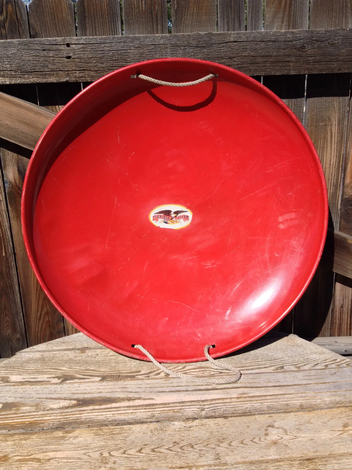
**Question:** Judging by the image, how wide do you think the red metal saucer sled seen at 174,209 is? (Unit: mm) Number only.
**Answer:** 642

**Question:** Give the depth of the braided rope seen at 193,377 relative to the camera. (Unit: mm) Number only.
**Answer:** 868

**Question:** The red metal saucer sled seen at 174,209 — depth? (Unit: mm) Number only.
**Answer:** 926

